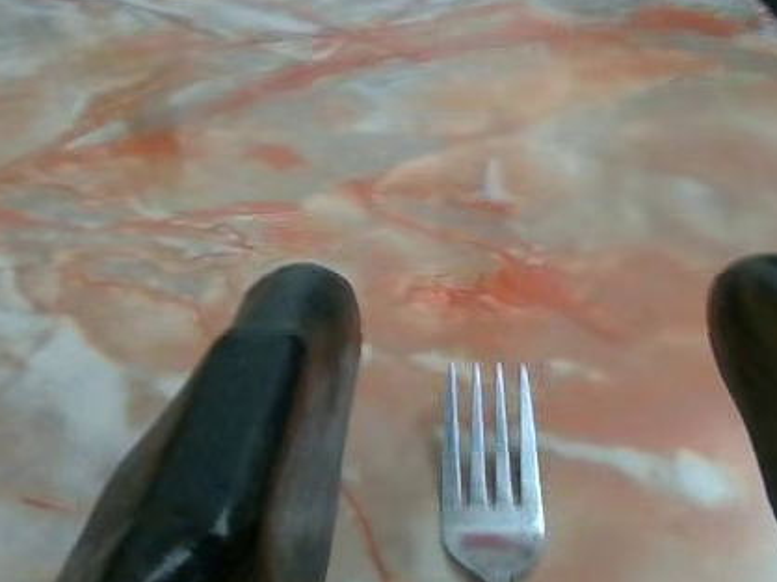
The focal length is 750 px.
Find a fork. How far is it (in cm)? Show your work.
Location: (491, 508)
Endpoints: (454, 556), (536, 556)
Apparent size = 536 - 454 = 82 px
Physical size ~ 1.7 cm
Depth = focal length * physical size / apparent size = 750 * 1.7 / 82 = 15.5 cm
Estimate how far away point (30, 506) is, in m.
0.17
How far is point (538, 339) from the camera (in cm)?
21.0
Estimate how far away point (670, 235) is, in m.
0.25
